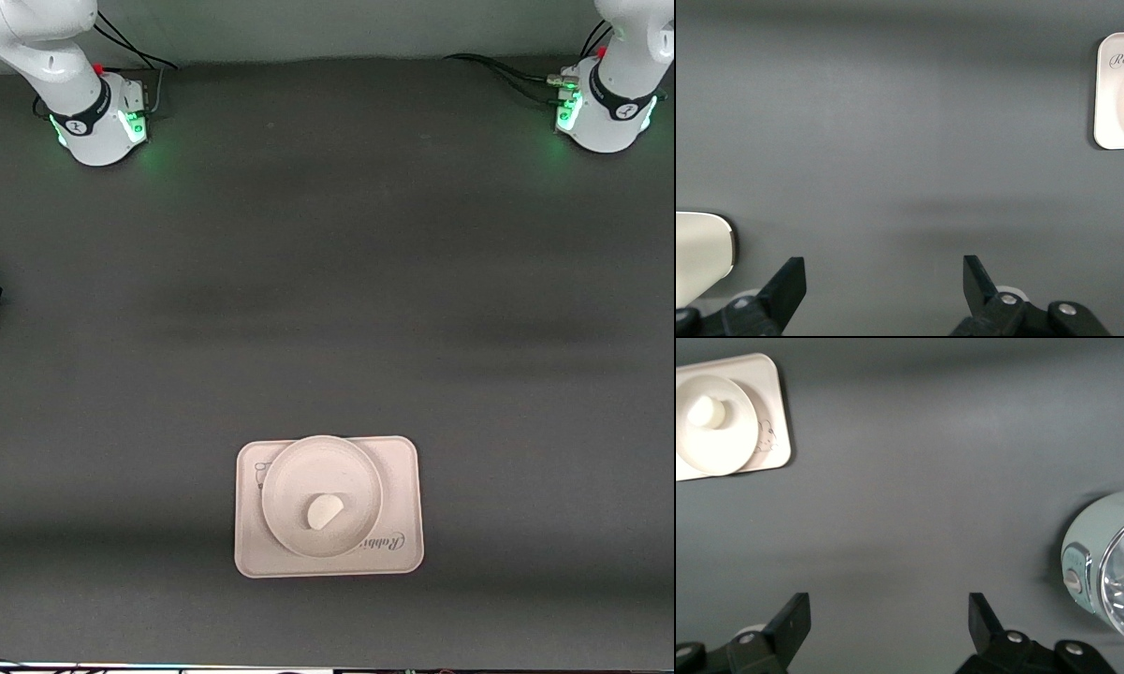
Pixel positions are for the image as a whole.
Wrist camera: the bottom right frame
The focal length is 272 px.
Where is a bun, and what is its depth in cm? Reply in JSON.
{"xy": [705, 410], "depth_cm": 51.4}
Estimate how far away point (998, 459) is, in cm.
52.2
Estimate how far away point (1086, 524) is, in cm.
46.8
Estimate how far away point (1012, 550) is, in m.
0.548
